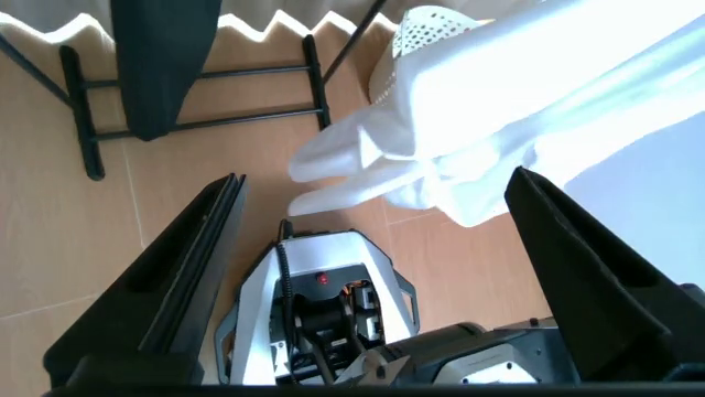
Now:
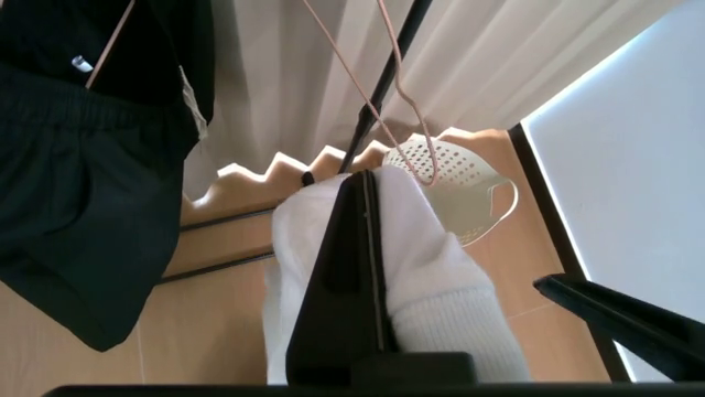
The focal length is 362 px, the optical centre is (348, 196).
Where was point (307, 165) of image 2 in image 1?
[309, 30]
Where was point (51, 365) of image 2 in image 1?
[38, 205]
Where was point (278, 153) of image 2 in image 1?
[278, 11]
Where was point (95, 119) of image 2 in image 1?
out of view
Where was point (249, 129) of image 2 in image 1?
out of view
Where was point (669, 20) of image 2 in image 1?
out of view
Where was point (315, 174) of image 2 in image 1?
[317, 41]
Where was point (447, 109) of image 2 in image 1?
out of view
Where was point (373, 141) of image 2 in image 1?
[379, 14]
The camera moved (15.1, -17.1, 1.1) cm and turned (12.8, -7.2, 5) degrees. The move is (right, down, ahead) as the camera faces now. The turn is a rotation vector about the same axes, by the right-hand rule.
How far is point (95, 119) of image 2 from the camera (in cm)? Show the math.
In image 1: out of view, so can't triangulate
Depth by eye: about 34.5 cm
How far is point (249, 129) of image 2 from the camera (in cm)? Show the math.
In image 1: out of view, so can't triangulate
Depth by eye: about 103.3 cm
